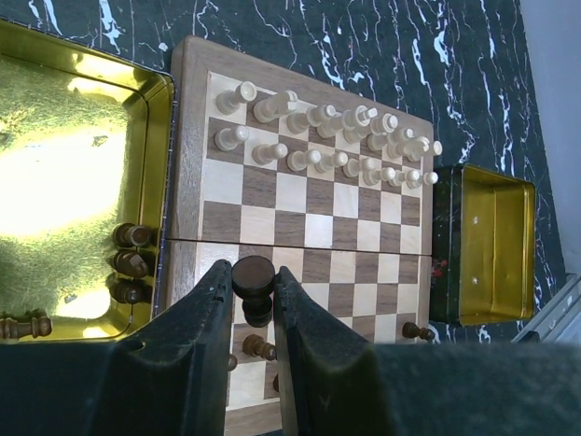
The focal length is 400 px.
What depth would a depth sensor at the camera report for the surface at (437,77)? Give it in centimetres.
The surface at (437,77) appears at a camera distance of 49.9cm.
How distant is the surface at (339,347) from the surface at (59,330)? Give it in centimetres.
Straight-line distance, the surface at (59,330) to the surface at (339,347): 22.6cm.
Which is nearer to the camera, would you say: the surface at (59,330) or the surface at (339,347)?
Looking at the surface at (59,330) and the surface at (339,347), what sits nearer the lens is the surface at (339,347).
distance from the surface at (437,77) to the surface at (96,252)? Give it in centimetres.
Taking depth into account, the surface at (437,77) and the surface at (96,252) are 43.4cm apart.
